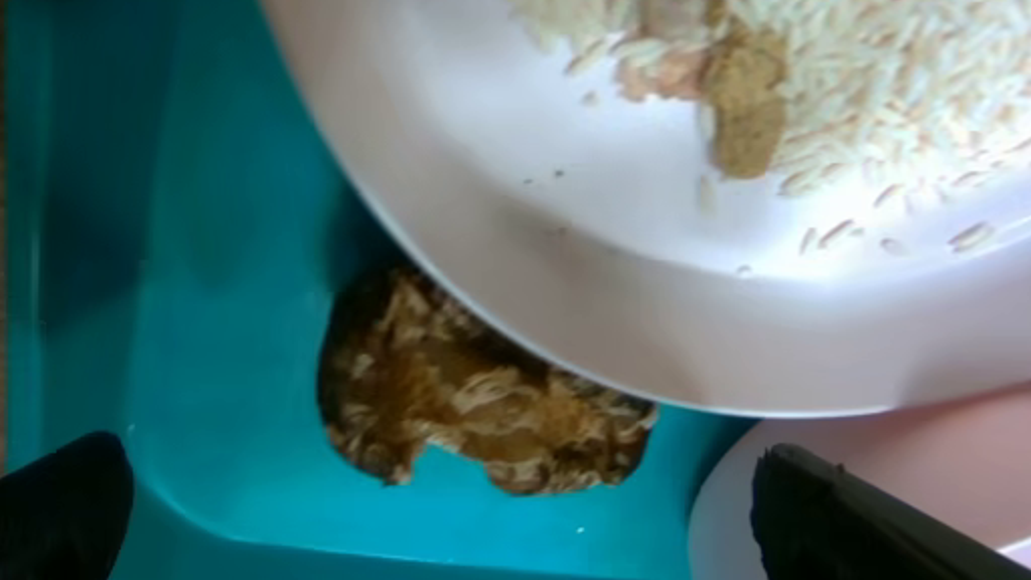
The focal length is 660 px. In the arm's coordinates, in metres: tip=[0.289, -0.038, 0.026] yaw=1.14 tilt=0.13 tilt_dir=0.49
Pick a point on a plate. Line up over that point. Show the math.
Plate: pixel (534, 192)
Where the gripper would land: (432, 415)
Offset right in the image ≈ 0.017 m
Offset up in the image ≈ 0.032 m
Image right, in the arm's axes = (cos(yaw), sin(yaw)) = (cos(1.14), sin(1.14)) = (0.418, 0.909)
Image up, in the arm's axes = (-sin(yaw), cos(yaw)) = (-0.909, 0.418)
Move = offset right · image right + offset up · image up = 0.017 · (0.418, 0.909) + 0.032 · (-0.909, 0.418) = (-0.022, 0.029) m
Target = tip + move = (0.289, -0.038) + (-0.022, 0.029) = (0.267, -0.009) m
Length of the move = √((-0.022)² + 0.029²) = 0.036 m
Lined up to begin with (within 0.02 m)? 0.036 ≥ 0.02, so no
